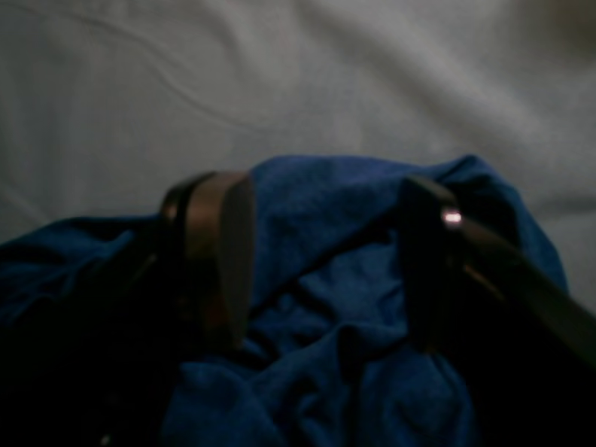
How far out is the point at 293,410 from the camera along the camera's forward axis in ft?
0.618

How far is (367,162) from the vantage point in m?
0.228

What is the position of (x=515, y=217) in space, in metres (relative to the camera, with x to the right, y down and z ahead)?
(0.100, -0.003, 0.184)

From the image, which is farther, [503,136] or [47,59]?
[47,59]

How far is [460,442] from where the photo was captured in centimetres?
16.0

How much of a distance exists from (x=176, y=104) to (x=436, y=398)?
24.2 cm

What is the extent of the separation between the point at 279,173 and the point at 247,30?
0.427 ft

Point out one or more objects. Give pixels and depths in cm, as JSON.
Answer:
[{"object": "shirt", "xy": [329, 342], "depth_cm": 19.2}]

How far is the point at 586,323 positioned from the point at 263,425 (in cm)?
15.7

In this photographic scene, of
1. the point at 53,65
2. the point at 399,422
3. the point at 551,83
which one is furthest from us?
the point at 53,65

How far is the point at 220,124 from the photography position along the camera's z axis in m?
0.277

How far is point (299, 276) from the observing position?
0.219 meters

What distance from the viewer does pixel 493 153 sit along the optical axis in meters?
0.224

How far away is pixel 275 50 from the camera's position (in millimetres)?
285

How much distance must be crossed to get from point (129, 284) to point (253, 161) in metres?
0.196

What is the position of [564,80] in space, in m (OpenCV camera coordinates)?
(0.152, -0.082, 0.226)

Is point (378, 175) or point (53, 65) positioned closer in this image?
point (378, 175)

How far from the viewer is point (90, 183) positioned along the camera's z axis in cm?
28.5
